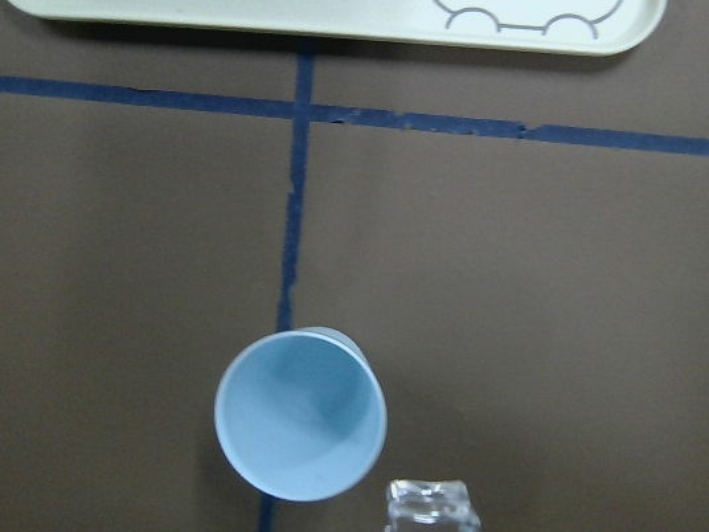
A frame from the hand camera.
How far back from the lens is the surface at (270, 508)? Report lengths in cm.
35.5 cm.
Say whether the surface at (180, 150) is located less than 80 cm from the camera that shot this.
Yes.
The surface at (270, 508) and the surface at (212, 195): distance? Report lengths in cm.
18.3 cm.
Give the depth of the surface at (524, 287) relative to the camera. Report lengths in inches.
13.4 in.
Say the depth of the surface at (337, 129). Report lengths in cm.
34.3 cm.
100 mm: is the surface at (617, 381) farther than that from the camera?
Yes.
